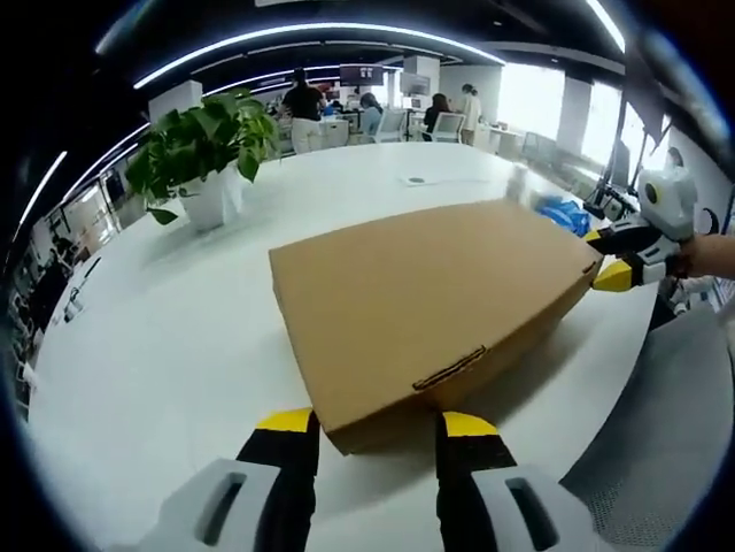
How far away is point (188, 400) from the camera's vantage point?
17.6 cm

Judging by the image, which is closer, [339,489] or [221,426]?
[339,489]

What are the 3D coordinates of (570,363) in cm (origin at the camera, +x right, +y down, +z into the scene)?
(21.4, 7.1, 20.2)

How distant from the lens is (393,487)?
0.141 meters

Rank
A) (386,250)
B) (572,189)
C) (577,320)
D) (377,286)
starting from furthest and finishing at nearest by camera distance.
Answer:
(572,189), (577,320), (386,250), (377,286)

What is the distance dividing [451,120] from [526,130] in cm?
217.7

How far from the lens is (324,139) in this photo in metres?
2.341

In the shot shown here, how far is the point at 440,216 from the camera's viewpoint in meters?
0.198

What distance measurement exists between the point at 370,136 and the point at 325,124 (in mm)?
573

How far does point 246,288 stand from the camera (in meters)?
0.287

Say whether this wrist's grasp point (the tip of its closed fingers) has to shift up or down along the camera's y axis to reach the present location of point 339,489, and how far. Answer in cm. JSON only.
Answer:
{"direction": "down", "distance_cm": 9.0}

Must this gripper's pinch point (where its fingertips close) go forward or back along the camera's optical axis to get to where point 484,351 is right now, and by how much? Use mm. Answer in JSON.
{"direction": "back", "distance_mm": 23}

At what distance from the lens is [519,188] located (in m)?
0.362

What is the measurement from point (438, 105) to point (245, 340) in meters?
3.279

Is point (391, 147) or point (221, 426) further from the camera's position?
point (391, 147)

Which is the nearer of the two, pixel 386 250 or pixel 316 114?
pixel 386 250

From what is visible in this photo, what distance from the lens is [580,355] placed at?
20.7 centimetres

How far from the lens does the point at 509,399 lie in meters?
0.185

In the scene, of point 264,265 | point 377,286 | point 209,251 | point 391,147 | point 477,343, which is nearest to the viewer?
point 477,343

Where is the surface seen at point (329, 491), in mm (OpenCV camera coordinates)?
(-37, 143, 137)

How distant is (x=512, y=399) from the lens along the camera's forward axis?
0.184 metres

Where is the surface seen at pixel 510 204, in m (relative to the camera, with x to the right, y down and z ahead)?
(0.148, -0.109, 0.228)

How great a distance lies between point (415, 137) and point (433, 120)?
373mm

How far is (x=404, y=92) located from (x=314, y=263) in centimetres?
390.6

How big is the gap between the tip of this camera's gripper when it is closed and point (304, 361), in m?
0.044

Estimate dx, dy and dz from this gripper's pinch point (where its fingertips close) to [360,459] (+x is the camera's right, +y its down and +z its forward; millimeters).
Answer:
(-12, 71, 33)

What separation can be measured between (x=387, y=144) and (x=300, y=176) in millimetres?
542
